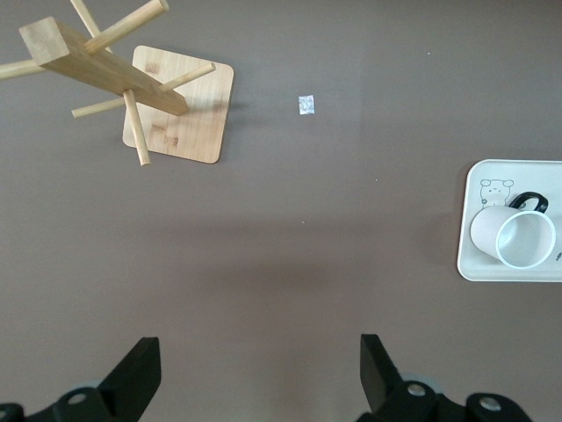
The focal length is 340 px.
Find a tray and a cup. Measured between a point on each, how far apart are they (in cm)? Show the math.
Tray: pixel (494, 180), depth ≈ 59.1 cm
Cup: pixel (515, 236), depth ≈ 61.0 cm
Gap in the image plane ≈ 11.2 cm
Depth gap = 61.0 − 59.1 = 1.9 cm
Distance = √(gap in the image plane² + depth gap²) = √(11.2² + 1.9²) = 11.4 cm
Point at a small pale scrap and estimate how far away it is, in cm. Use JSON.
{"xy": [305, 101], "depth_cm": 56.1}
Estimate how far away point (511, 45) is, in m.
0.552
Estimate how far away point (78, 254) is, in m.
0.597
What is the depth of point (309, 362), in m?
0.643
